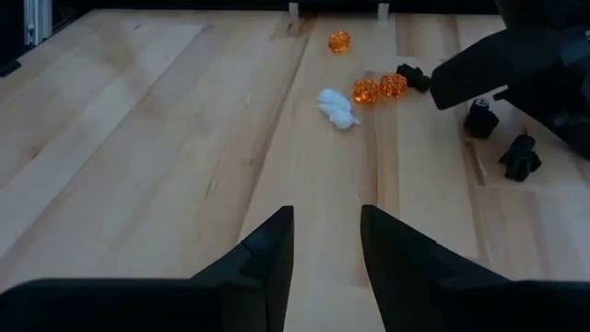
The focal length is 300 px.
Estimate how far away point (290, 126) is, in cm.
23.5
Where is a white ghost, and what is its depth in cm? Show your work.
Location: (335, 106)
Edges: (329, 117), (348, 101)
Size in pixels = √((348 − 329)² + (117 − 101)²) = 25 px
Actual size ≈ 2.0 cm
Depth = focal length × actual size / size in pixels = 300 × 2.0 / 25 = 24.0 cm
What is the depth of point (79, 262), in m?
0.170
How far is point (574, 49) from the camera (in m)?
0.149
